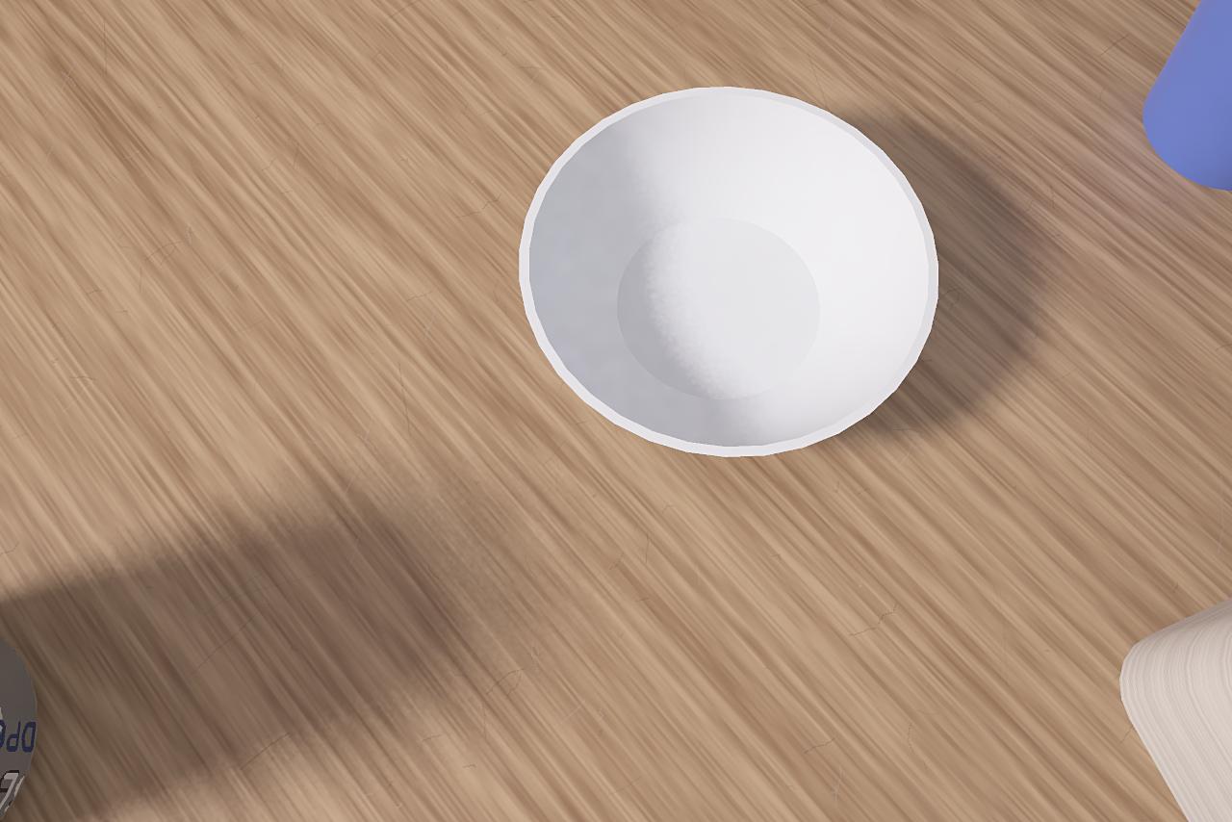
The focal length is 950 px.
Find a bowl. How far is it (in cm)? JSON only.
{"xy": [729, 271], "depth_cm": 32.3}
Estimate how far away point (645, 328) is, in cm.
31.5
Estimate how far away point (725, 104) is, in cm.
31.2
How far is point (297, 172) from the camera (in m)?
0.343
